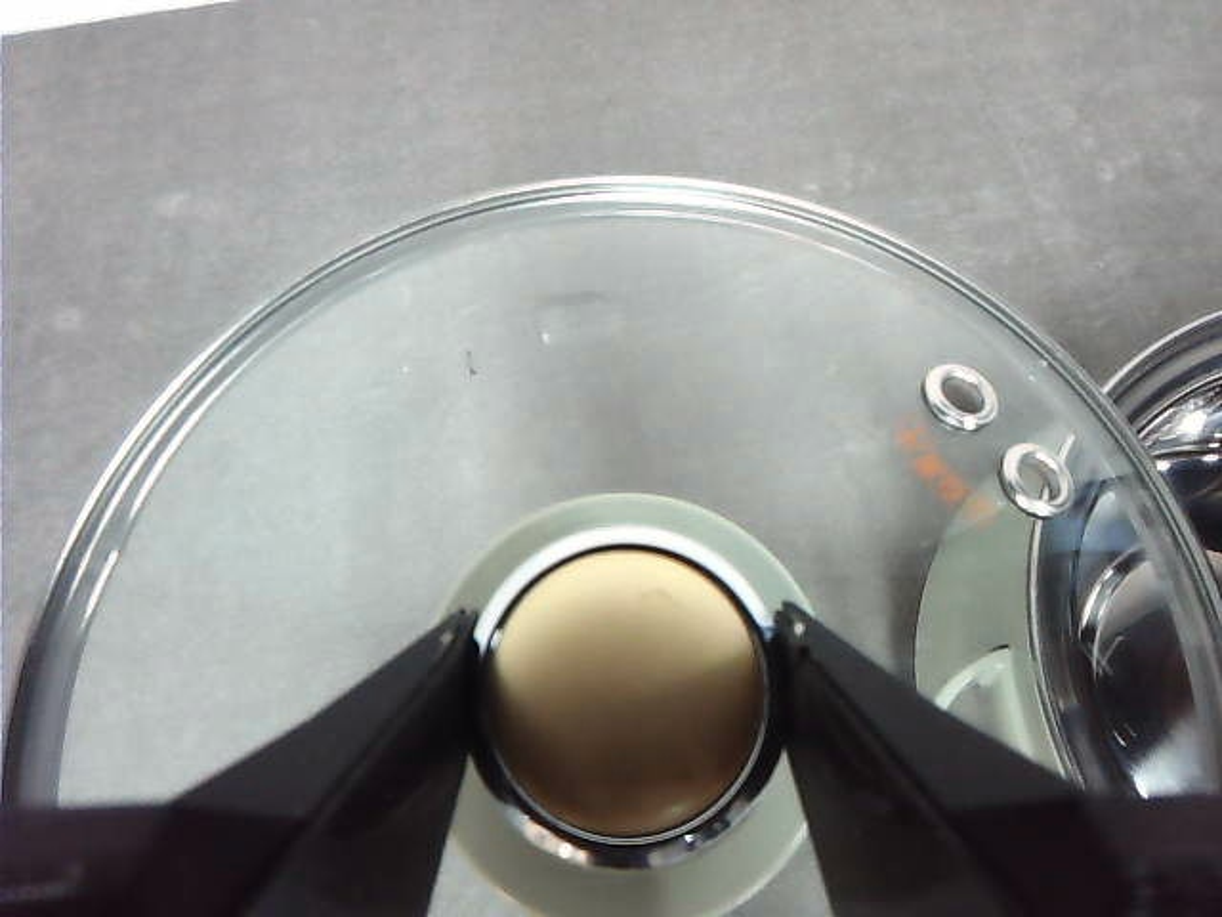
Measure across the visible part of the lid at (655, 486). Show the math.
Real size ≈ 21.5 cm
Edge pixels: (96, 494), (1157, 479)
Size in the image = sqrt((1157 - 96)^2 + (494 - 479)^2) = 1061 px
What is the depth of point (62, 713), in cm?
15.9
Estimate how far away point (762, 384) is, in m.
0.438
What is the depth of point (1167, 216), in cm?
46.5
